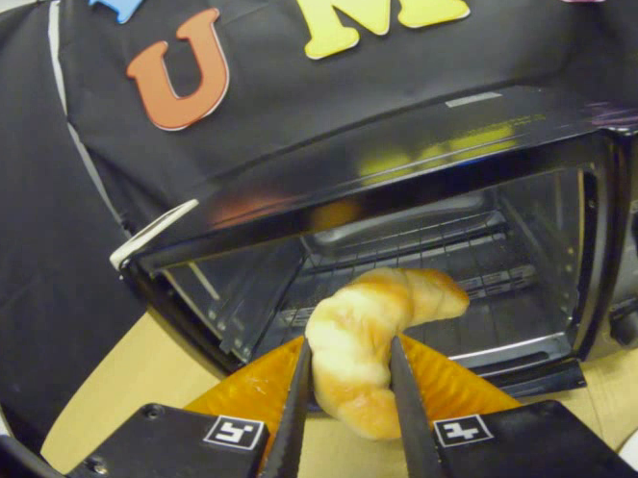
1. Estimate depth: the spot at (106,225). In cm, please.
77.0 cm
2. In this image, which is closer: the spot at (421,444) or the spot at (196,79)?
the spot at (421,444)
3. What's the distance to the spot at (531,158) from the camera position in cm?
8.5 cm
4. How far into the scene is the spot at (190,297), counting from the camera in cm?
19.2 cm
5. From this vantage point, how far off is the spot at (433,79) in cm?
48.6 cm
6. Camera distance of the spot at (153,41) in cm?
56.7 cm
